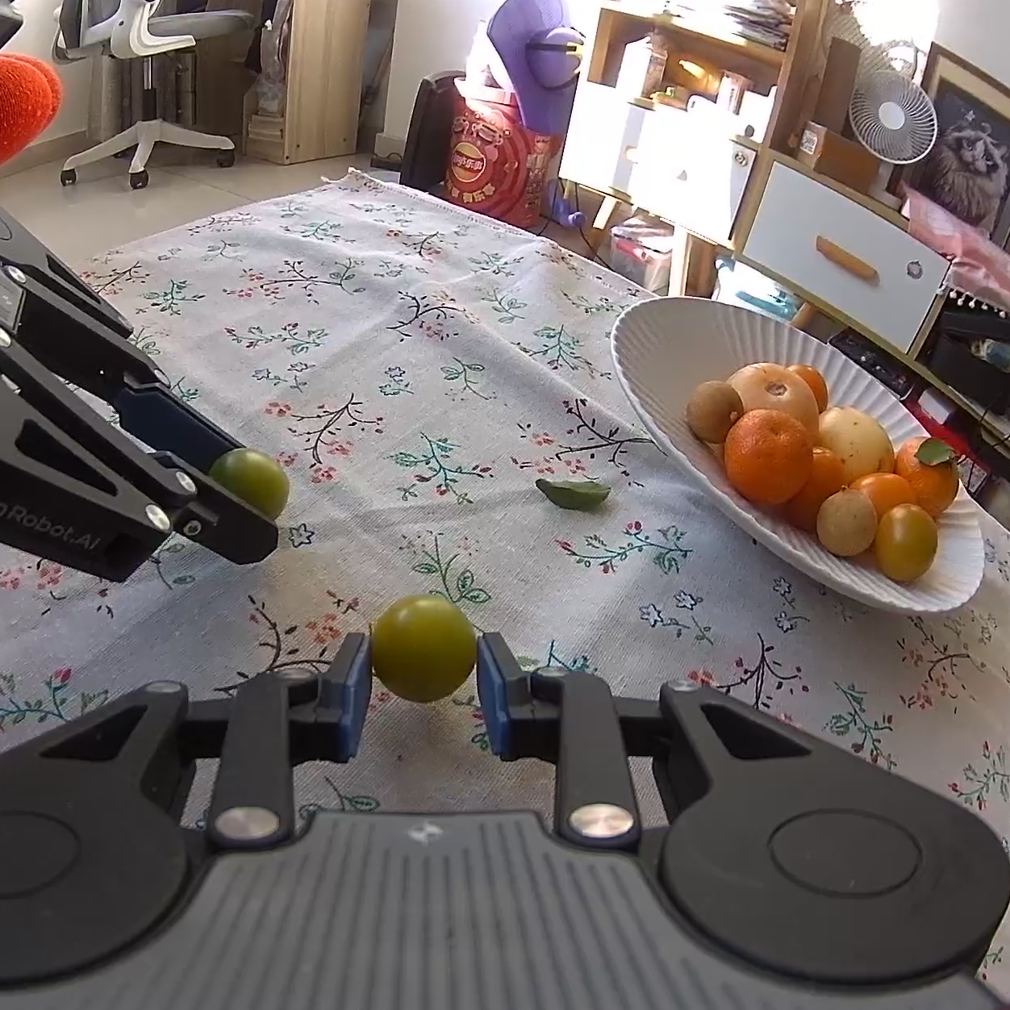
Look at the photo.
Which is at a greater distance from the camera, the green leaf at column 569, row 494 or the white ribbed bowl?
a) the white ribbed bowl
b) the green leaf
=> a
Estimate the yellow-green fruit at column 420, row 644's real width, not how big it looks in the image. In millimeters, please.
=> 25 mm
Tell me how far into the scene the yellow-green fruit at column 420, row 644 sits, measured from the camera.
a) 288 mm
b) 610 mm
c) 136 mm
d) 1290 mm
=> c
